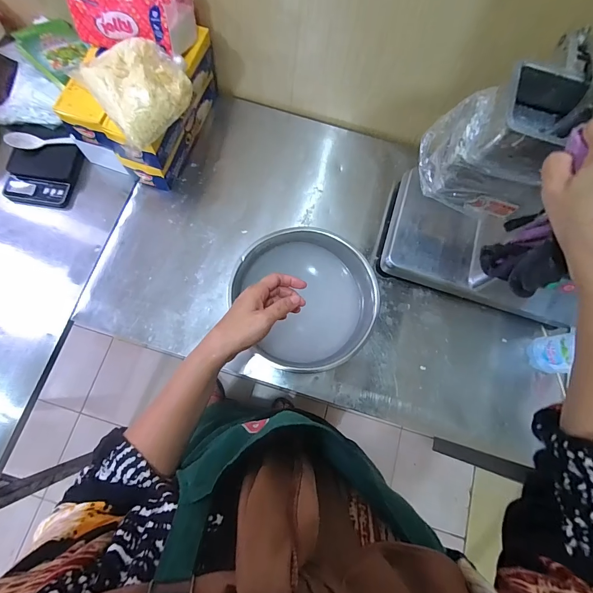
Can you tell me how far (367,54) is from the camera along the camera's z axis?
62.8cm

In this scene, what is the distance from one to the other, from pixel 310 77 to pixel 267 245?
1.228 ft

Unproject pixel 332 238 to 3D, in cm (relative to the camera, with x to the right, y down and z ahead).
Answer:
(6.8, -11.0, 63.8)

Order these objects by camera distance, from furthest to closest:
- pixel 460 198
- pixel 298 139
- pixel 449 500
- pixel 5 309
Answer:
1. pixel 449 500
2. pixel 5 309
3. pixel 298 139
4. pixel 460 198

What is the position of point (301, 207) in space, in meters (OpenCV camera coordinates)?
(0.009, -0.197, 0.737)

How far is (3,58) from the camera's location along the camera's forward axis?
2.370ft

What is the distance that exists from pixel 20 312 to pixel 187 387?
3.457ft

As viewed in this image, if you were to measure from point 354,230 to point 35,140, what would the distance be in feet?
2.319

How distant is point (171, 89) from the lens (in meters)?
0.533

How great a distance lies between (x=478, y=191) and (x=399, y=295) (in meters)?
0.263

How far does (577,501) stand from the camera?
289 millimetres

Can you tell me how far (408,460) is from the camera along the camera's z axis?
130.1 cm

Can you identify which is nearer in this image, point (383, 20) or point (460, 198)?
point (460, 198)

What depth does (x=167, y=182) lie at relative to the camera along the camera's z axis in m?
0.700

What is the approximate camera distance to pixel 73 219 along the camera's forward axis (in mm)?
686

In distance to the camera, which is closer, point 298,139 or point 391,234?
point 391,234

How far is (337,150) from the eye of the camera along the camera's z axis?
0.764 m

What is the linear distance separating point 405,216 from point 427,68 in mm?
273

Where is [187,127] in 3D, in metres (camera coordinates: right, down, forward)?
(-0.232, -0.359, 0.695)

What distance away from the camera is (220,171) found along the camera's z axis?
2.449 ft

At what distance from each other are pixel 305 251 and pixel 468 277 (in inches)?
12.28

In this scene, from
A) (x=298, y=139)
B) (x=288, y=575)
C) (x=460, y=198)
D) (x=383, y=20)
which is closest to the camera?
(x=288, y=575)

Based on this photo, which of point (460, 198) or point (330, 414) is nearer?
point (460, 198)
